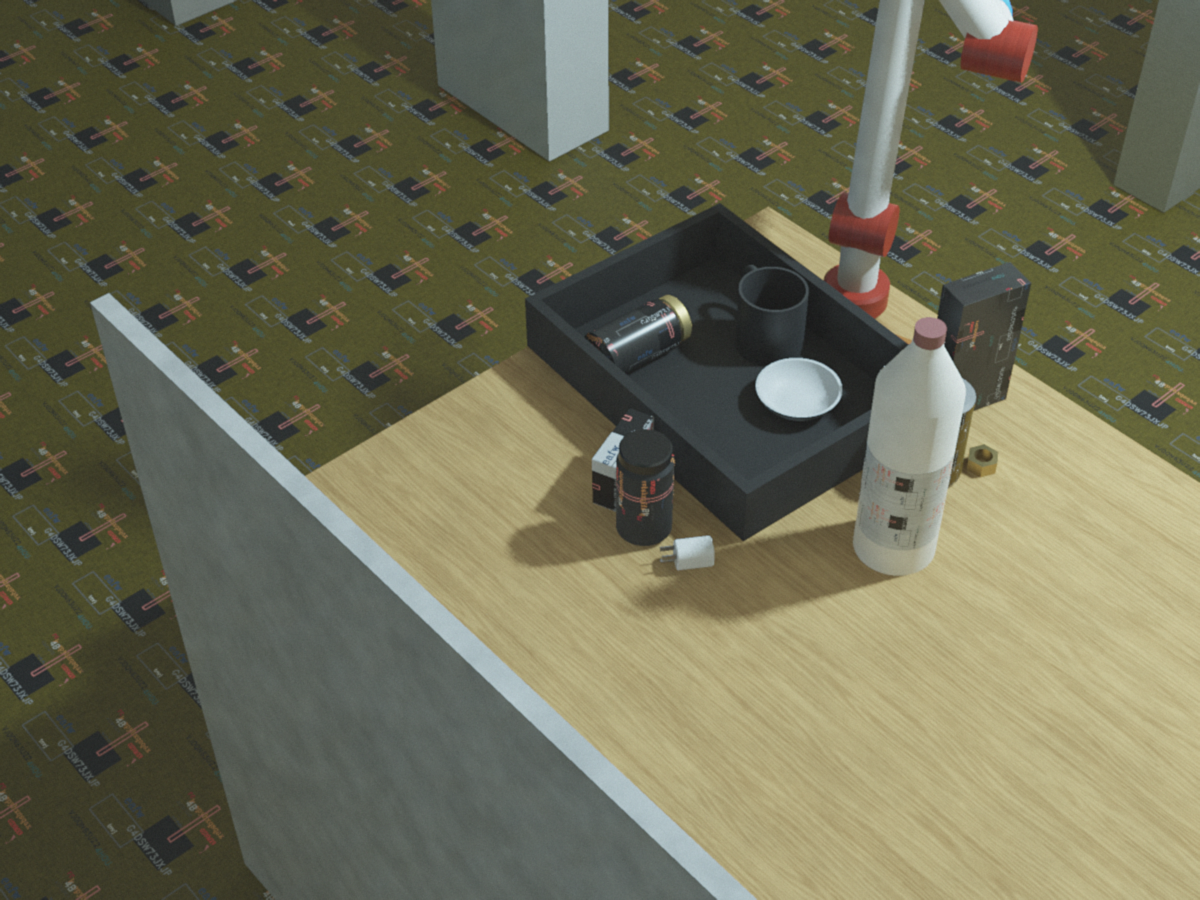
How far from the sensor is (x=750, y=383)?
82.12 inches

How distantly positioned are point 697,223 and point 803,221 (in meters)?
1.167

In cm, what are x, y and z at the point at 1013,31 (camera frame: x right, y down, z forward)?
(44.6, -45.2, 191.2)

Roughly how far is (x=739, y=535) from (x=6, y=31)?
255.2cm

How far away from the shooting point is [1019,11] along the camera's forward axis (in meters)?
3.823

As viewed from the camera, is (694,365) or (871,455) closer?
(871,455)

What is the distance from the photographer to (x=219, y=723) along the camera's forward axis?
2.078 metres

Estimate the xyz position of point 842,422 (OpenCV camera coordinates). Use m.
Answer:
(0.279, -0.032, 2.039)

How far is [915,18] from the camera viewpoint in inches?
76.11

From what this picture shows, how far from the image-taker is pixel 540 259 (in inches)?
127.54

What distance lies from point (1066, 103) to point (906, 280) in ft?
2.221

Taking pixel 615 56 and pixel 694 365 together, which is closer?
pixel 694 365

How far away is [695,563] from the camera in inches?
73.82

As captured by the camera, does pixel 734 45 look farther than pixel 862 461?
Yes

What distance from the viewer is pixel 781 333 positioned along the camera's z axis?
2069 mm

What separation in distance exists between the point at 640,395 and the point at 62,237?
1.719 meters

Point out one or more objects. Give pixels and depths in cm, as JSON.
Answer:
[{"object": "bottle", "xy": [909, 454], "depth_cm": 175.1}, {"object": "mug", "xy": [770, 315], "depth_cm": 204.9}]

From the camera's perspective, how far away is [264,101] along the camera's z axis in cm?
360.1
